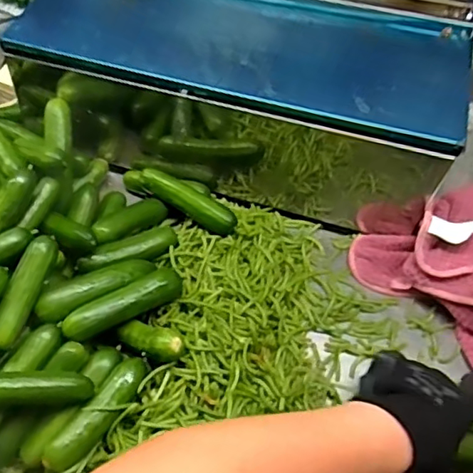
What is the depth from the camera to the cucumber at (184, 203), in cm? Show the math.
Edge pixels: (141, 171), (234, 229)
True size parallel to the image plane ≈ 12.7 cm
Apparent size = sqrt((234 - 141)^2 + (229 - 171)^2) = 110 px
Focal length ≈ 540 px
Depth = focal length * true size / apparent size = 540 * 12.7 / 110 = 62.3 cm
